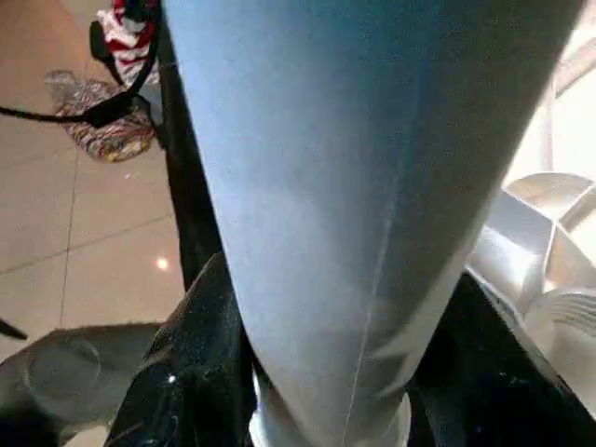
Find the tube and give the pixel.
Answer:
(355, 186)

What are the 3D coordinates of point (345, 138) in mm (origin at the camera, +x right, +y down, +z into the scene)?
(5, -9, 41)

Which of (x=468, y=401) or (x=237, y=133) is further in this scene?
(x=468, y=401)

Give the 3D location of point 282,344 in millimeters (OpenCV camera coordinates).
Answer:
(-3, 22, 67)

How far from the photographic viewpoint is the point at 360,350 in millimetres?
63

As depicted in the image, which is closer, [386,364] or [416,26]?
[416,26]

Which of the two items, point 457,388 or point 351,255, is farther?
point 457,388

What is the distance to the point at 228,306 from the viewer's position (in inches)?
2.87

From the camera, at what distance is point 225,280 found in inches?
3.11

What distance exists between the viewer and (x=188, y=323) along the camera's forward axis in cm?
6.9

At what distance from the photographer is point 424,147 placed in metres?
0.04

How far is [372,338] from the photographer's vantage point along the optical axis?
6.2 cm

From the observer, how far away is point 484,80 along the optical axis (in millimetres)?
38

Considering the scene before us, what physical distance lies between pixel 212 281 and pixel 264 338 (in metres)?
0.02

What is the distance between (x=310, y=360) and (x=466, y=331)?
0.03m

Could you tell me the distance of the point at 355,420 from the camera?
0.264 ft

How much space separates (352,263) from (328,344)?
1.9 centimetres

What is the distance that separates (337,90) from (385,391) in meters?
0.06
